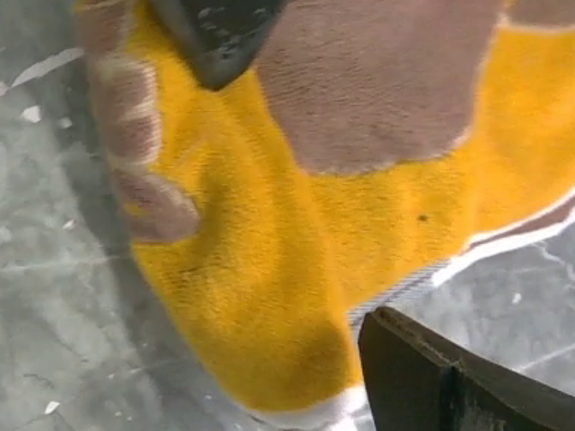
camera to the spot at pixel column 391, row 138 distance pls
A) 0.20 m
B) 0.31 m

A)

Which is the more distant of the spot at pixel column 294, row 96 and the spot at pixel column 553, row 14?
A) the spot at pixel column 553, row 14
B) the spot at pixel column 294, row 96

A)

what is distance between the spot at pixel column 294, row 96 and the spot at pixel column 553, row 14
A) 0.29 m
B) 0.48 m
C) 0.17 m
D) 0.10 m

D)

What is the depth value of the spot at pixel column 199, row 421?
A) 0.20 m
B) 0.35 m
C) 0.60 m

A)

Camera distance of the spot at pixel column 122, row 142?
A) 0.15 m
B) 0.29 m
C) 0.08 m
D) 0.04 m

A)

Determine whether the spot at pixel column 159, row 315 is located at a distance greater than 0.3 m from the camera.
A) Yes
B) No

B)

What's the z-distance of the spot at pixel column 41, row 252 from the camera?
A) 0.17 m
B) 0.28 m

A)

